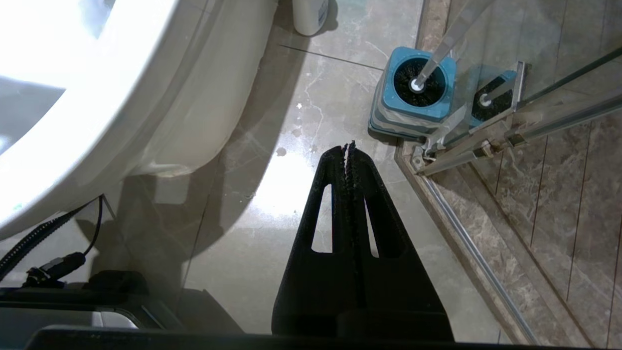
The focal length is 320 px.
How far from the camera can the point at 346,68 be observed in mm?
655

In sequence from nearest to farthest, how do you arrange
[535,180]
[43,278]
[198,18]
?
[198,18], [43,278], [535,180]

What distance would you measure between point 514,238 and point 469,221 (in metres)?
0.102

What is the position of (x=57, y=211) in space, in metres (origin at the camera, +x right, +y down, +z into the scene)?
(-0.207, 0.030, 0.259)

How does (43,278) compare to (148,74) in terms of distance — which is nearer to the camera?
(148,74)

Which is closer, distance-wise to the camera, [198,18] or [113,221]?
[198,18]

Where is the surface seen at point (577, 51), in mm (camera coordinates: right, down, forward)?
(206, -95, 247)

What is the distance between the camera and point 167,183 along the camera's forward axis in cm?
62.7

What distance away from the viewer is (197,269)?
60.5 cm

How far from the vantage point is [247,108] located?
2.096 feet

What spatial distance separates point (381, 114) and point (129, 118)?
1.229 ft

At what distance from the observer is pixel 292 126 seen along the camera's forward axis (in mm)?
639

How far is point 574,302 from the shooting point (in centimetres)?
58.3

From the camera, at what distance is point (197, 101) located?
1.528ft

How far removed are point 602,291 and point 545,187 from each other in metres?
0.209

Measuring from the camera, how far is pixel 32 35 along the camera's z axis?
400 millimetres

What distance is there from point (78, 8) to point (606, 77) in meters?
0.579

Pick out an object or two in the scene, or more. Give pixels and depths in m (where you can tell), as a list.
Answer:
- toilet brush (431, 68): 0.424 m
- glass door (567, 118)
- blue-topped holder (418, 100): 0.482 m
- toilet bowl (90, 93): 0.235 m
- floor (291, 192): 0.625 m
